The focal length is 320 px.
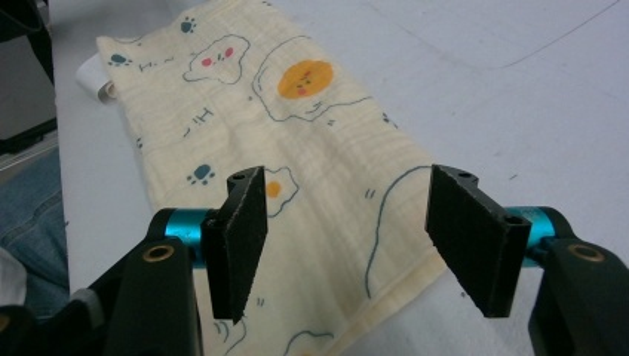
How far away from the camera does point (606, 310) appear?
0.164 ft

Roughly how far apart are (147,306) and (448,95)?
19.0 centimetres

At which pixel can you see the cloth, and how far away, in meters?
[312,156], 0.185 meters

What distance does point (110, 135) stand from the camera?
0.23 metres

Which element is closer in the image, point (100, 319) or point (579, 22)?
point (100, 319)

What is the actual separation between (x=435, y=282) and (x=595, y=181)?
9.0 centimetres

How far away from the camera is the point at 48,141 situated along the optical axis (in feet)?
3.96

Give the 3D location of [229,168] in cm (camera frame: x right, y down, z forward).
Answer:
(-5.1, -0.6, 19.5)

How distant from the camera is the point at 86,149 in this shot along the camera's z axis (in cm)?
23.3

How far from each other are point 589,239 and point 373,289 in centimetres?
9.3

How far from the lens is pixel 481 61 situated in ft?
0.66

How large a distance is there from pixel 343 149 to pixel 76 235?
0.17 meters

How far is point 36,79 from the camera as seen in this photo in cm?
141.1

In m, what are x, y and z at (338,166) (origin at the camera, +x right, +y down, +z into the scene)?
(0.013, -0.006, 0.173)

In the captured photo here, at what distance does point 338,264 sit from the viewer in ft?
0.49

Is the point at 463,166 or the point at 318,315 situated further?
the point at 463,166

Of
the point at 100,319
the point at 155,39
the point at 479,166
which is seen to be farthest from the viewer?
the point at 155,39

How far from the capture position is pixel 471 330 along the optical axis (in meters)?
0.12
